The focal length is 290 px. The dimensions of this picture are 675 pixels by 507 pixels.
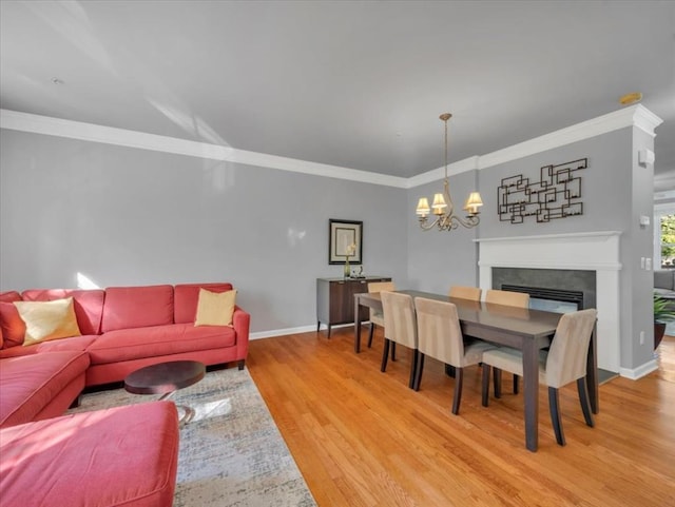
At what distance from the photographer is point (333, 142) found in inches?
152

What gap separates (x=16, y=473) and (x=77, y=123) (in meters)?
3.66

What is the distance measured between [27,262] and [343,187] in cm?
407

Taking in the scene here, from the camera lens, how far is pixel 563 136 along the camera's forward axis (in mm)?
3414

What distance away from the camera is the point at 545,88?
2.57 m

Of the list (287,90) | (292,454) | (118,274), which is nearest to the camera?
(292,454)

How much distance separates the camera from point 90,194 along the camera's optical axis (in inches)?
133

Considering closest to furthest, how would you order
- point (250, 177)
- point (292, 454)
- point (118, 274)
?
point (292, 454), point (118, 274), point (250, 177)

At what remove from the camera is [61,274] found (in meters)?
3.26

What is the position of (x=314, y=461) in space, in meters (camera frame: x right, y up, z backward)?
(-0.14, -1.25, -1.77)

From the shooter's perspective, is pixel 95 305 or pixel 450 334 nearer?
pixel 450 334

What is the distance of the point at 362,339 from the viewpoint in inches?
168

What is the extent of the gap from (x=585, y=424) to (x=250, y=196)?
4.24 metres

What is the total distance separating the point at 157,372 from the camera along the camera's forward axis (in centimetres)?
217

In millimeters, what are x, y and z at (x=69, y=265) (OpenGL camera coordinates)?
(-3013, -130, -3283)

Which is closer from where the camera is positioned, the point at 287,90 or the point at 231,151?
the point at 287,90

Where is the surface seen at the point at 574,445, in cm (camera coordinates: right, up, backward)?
(154, -125, -190)

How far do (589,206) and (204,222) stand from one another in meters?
4.63

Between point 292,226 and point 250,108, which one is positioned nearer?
point 250,108

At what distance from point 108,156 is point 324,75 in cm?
282

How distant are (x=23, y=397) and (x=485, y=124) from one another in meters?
4.44

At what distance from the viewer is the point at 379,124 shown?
11.0 feet

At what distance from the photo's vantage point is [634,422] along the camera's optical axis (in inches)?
85.0
